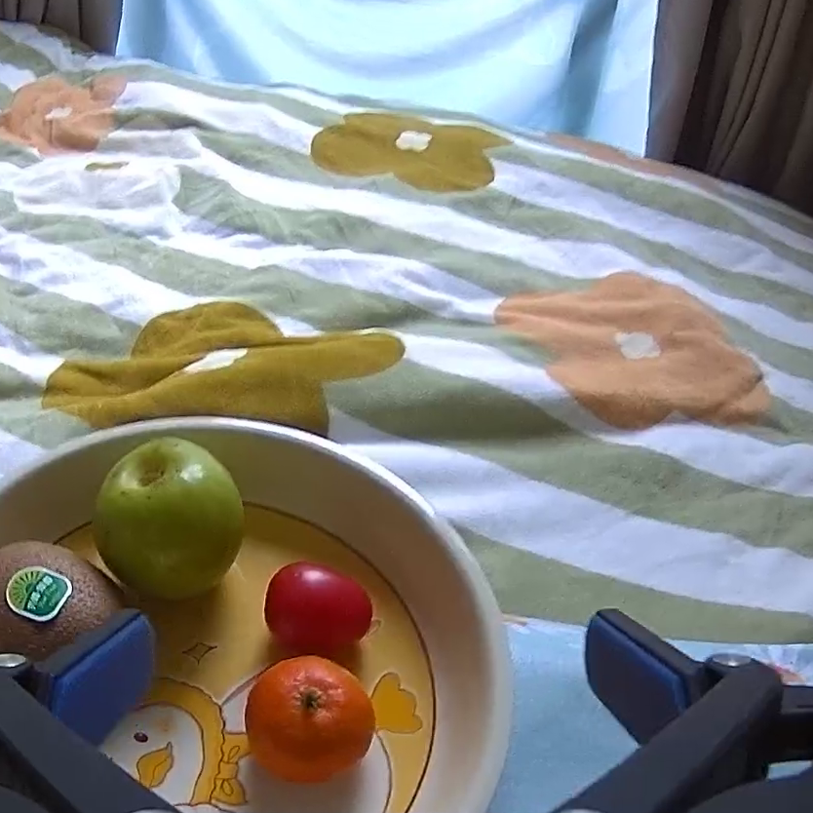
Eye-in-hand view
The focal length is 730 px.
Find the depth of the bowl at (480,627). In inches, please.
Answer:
8.7 in
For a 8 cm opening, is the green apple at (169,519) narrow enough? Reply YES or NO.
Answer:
YES
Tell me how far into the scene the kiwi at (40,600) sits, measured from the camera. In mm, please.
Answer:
203 mm
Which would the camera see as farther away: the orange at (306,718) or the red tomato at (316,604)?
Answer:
The red tomato
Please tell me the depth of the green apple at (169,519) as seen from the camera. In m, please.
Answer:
0.224 m
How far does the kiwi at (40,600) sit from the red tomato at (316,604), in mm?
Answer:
87 mm
